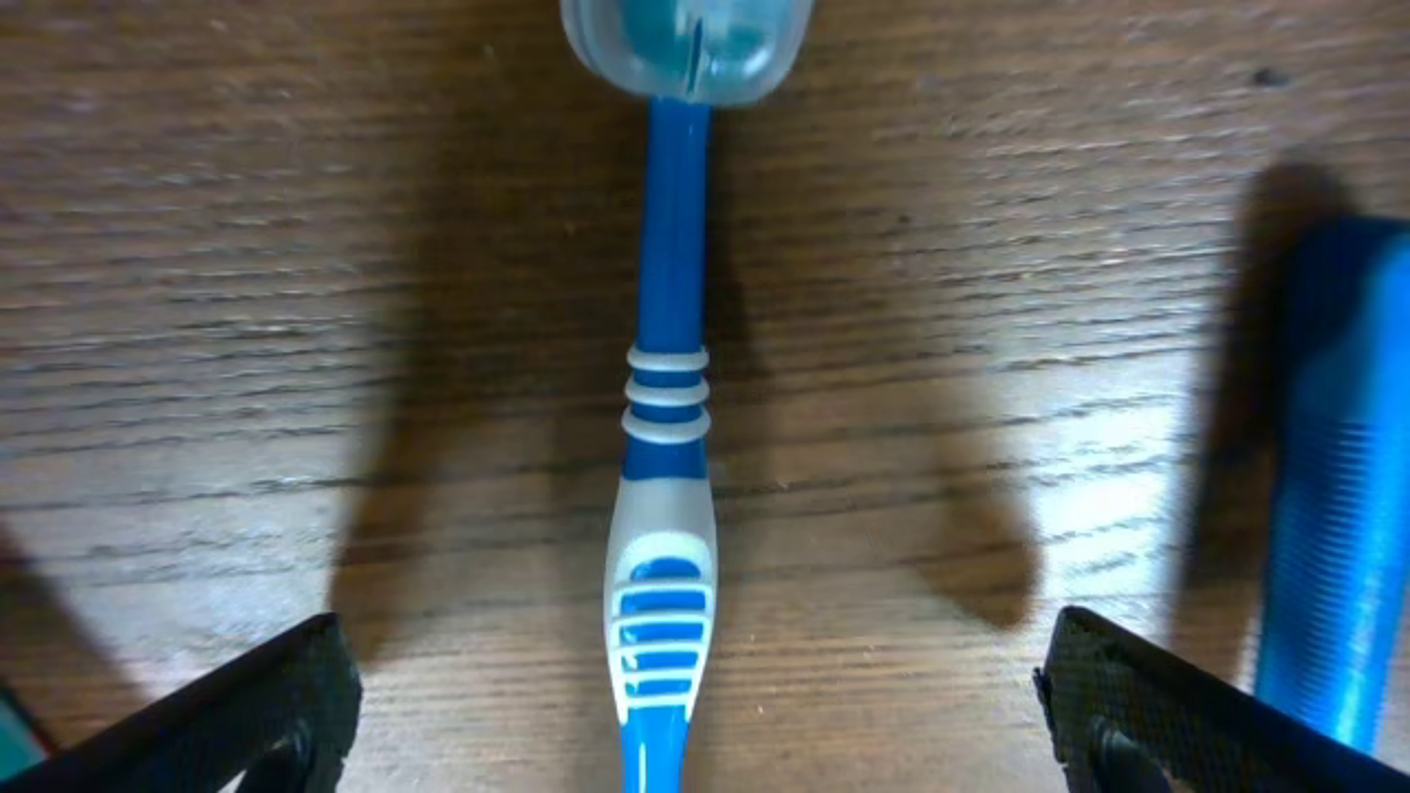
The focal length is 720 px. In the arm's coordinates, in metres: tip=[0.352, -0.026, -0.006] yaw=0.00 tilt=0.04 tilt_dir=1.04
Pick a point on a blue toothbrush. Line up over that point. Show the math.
Blue toothbrush: pixel (1338, 558)
Where the gripper would land: (699, 651)
Offset right in the picture: about 0.073 m
Offset up in the picture: about 0.020 m
Picture right, in the arm's axes = (cos(yaw), sin(yaw)) = (cos(0.00), sin(0.00)) = (1.000, 0.000)
Picture up, in the arm's axes = (-sin(yaw), cos(yaw)) = (0.000, 1.000)
Move = offset right * picture right + offset up * picture up = 0.073 * (1.000, 0.000) + 0.020 * (0.000, 1.000) = (0.073, 0.020) m
Goal = tip + move = (0.352, -0.026) + (0.073, 0.020) = (0.425, -0.006) m
Distance to move = sqrt(0.073^2 + 0.020^2) = 0.076 m
Lined up to begin with (within 0.02 m)? 0.076 >= 0.02, so no
